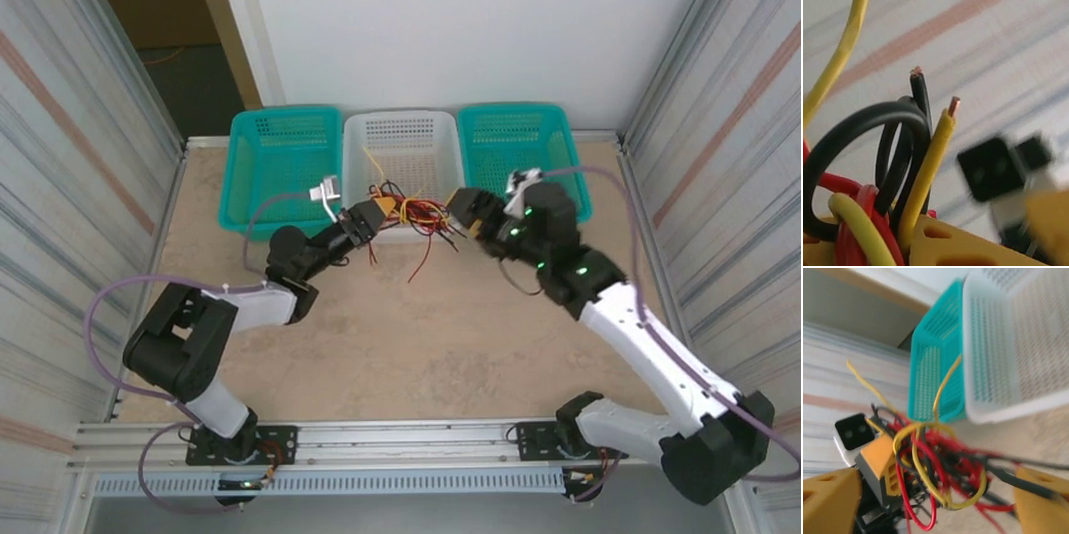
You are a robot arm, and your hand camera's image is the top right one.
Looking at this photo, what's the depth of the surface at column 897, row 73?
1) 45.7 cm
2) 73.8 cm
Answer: 2)
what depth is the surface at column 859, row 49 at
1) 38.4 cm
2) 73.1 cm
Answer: 2)
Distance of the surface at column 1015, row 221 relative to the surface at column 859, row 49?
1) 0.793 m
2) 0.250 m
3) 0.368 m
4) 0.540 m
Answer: 4)
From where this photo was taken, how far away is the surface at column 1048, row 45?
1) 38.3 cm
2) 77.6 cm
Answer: 2)
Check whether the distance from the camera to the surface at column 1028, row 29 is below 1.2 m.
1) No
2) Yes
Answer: 2)
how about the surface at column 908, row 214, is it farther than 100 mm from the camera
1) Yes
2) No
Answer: 2)
